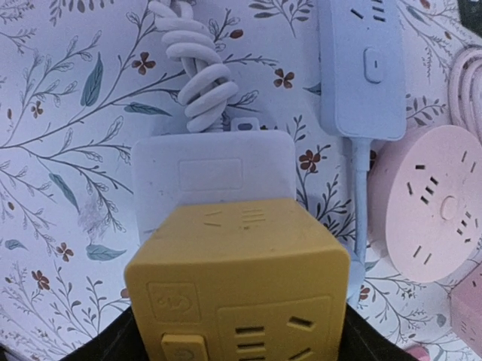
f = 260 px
To bring the camera into contact with one of the yellow cube adapter or the white power strip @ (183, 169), which needs more travel?
Answer:
the white power strip
Ranked by vertical place in the image, with rank 1 nearest the top edge, which of the yellow cube adapter or the white power strip has the higher-numbered rank?
Answer:
the yellow cube adapter
If someone said the white power strip is nearer the camera than the yellow cube adapter, would they be right or wrong?
Answer:
wrong
